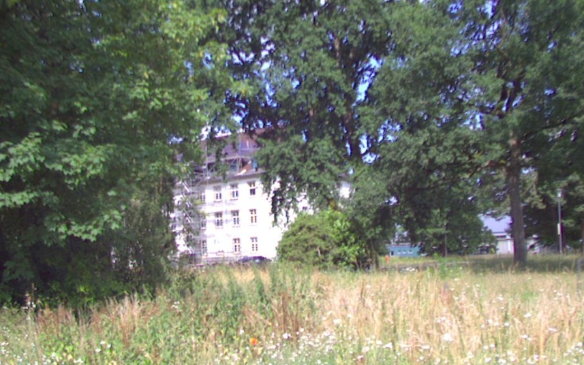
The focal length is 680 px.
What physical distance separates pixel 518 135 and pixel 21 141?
25.2m

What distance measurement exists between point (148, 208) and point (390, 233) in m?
25.4

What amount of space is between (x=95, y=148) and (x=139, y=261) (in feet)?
25.2

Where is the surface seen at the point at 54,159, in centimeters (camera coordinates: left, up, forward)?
(404, 39, 1130)

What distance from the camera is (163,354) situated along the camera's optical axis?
6985 millimetres

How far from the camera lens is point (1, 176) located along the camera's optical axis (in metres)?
10.6

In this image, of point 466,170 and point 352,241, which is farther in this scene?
point 466,170

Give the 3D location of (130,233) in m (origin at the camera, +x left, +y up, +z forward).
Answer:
(2.91, -0.87, 11.96)

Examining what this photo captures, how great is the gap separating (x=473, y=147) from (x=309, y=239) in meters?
10.1

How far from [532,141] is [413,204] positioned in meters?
9.29

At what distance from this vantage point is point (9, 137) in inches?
451

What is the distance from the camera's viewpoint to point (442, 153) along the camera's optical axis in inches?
1292

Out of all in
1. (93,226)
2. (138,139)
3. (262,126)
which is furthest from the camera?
(262,126)

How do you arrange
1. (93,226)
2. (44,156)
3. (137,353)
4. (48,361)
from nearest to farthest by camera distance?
1. (137,353)
2. (48,361)
3. (44,156)
4. (93,226)

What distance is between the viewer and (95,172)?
1045 centimetres

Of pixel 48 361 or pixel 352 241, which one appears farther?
pixel 352 241

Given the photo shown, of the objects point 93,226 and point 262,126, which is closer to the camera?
point 93,226

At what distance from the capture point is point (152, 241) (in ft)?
66.1

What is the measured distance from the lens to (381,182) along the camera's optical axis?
1329 inches

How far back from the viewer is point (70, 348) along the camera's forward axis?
23.7 ft

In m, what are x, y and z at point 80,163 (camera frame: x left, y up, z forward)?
(3.43, 0.31, 10.81)

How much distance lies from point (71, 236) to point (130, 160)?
1.81m

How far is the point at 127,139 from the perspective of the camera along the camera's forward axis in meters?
13.4
